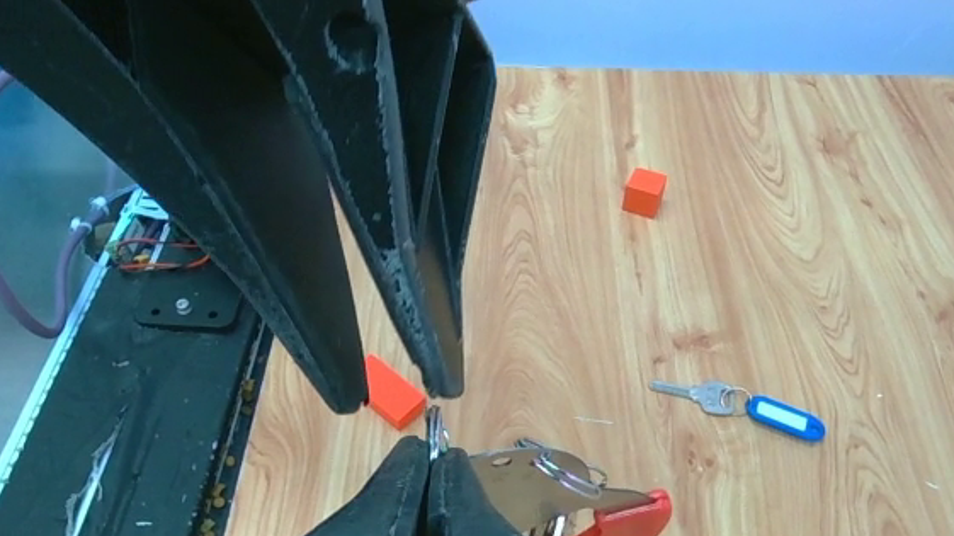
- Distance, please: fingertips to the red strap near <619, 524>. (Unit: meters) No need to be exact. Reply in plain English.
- Straight-line range from the fingertips to the red strap near <619, 524>: 0.06 meters.
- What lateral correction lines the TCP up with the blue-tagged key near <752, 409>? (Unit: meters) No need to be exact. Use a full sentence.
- Centering the tool tip on the blue-tagged key near <752, 409> calls for a sideways translation of 0.18 meters right.
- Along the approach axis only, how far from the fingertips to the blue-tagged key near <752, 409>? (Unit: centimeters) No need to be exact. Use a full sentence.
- The approach-axis offset between the TCP and the blue-tagged key near <752, 409> is 19 centimeters.
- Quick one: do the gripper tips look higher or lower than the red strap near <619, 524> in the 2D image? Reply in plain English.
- The gripper tips are higher in the 2D image.
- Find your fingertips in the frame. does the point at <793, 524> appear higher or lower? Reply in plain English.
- The point at <793, 524> is lower in the frame.
